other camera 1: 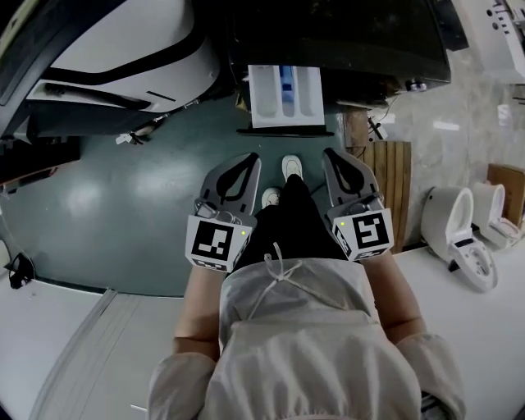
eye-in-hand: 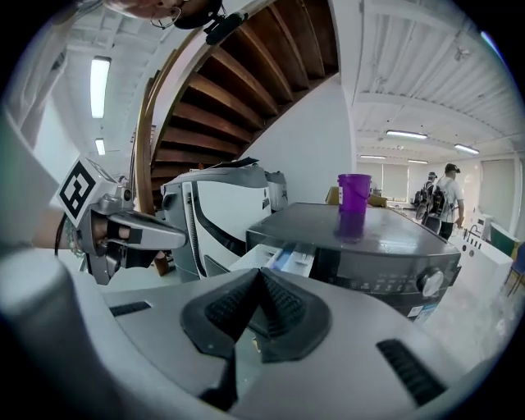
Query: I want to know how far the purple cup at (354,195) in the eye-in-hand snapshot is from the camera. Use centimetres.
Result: 49 cm
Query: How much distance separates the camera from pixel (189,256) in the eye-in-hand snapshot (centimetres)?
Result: 66 cm
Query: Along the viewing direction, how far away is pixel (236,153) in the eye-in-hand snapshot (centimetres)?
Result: 187 cm
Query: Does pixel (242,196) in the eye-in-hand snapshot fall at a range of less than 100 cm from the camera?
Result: yes
